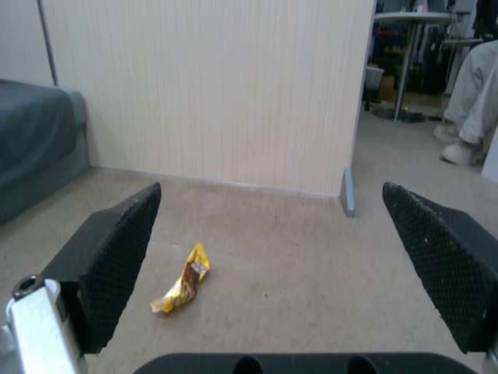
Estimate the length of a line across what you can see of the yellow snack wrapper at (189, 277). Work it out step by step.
Real span: about 18.6 cm
Edges: (162, 312), (207, 255)
Span in pixels = sqrt((207 - 162)^2 + (312 - 255)^2) = 73 px
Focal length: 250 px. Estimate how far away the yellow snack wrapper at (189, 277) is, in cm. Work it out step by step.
Depth = focal length * real span / span in pixels = 250 * 18.6 / 73 = 63.7 cm
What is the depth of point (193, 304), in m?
0.638
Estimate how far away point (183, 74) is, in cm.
105.7
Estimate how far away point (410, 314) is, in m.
0.634
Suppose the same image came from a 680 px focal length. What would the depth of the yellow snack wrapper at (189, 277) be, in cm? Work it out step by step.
Depth = focal length * real span / span in pixels = 680 * 18.6 / 73 = 173.3 cm
